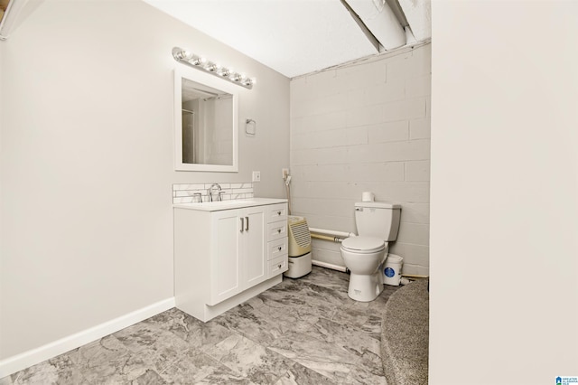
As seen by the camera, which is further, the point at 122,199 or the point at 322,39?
the point at 322,39

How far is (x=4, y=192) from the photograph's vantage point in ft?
4.69

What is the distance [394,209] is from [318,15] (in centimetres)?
184

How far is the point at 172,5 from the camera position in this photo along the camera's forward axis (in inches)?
80.3

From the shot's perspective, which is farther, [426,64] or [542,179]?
[426,64]

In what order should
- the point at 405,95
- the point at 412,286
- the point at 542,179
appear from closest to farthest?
the point at 542,179 → the point at 412,286 → the point at 405,95

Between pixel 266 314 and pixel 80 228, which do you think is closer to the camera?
pixel 80 228

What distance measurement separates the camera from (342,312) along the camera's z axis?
2.10m

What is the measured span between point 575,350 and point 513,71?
2.18 feet

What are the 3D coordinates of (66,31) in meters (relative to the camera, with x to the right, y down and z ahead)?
(-1.35, -0.98, 1.63)

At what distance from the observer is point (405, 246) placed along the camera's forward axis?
2.72m

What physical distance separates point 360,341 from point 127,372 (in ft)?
4.40

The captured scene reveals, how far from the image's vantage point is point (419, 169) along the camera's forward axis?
2623mm

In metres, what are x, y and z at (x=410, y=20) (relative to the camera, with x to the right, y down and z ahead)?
(1.01, -1.43, 2.24)

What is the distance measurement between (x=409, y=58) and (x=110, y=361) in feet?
11.0

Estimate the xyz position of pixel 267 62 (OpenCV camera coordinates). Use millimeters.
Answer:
(-239, -1457, 3027)

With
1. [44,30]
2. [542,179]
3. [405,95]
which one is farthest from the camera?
[405,95]

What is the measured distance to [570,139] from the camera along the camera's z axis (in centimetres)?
60

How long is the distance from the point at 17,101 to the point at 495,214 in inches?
87.2

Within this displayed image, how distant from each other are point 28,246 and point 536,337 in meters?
2.23

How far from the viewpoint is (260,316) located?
204cm

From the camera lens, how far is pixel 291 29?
2.37 m

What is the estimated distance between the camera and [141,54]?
6.50 feet
